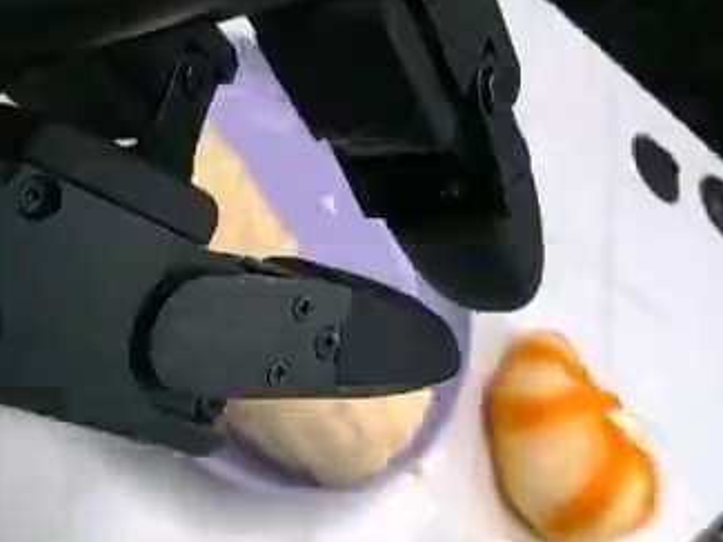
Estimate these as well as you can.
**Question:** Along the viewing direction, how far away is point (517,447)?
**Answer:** around 0.400 m

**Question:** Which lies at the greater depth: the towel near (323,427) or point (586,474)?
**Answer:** point (586,474)

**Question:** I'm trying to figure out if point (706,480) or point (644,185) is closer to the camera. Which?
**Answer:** point (706,480)

